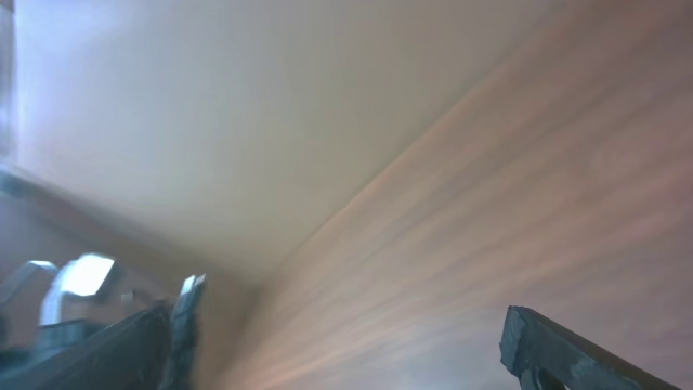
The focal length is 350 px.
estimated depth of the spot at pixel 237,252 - 1007 millimeters.
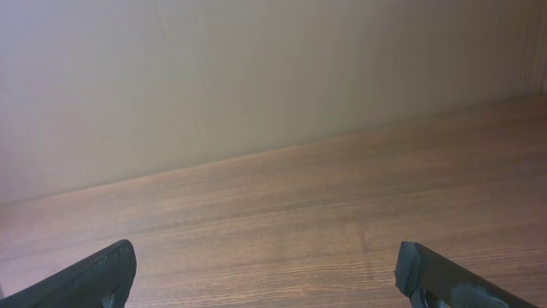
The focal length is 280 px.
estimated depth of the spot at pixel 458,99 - 583 millimeters.
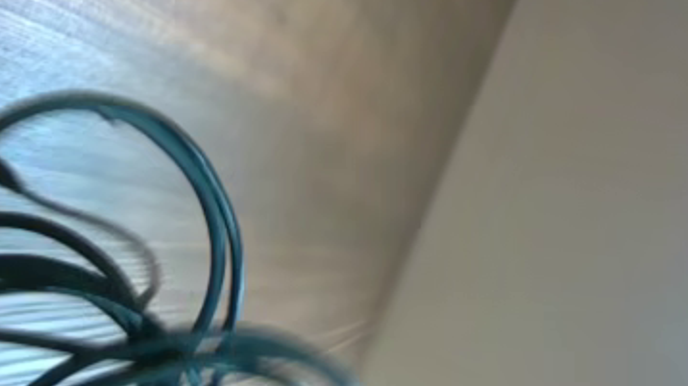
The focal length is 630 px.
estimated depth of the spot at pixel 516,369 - 904 millimeters.
